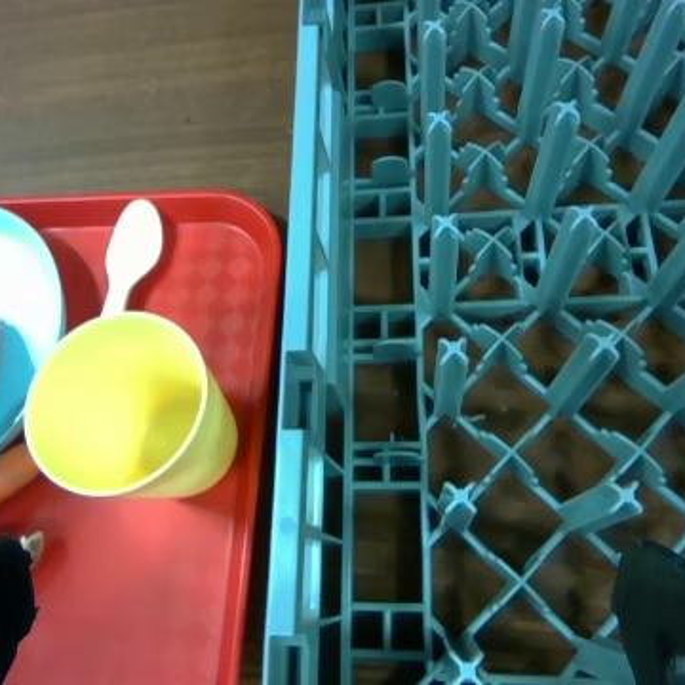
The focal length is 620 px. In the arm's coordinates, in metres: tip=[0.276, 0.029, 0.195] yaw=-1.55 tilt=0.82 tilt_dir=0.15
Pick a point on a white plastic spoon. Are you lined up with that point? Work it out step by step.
White plastic spoon: at (134, 246)
Going straight down, the gripper lands at: (383, 583)
Error right in the picture ≈ -0.140 m
Error up in the picture ≈ 0.182 m
Picture right, in the arm's axes = (cos(yaw), sin(yaw)) = (cos(-1.55), sin(-1.55)) = (0.021, -1.000)
Picture up, in the arm's axes = (-sin(yaw), cos(yaw)) = (1.000, 0.021)
Move = error right · picture right + error up · picture up = -0.140 · (0.021, -1.000) + 0.182 · (1.000, 0.021) = (0.179, 0.144) m
Goal = tip + move = (0.276, 0.029) + (0.179, 0.144) = (0.455, 0.173) m
Distance to move = √(0.179² + 0.144²) = 0.230 m
Lined up (within 0.02 m)? 0.230 ≥ 0.02, so no
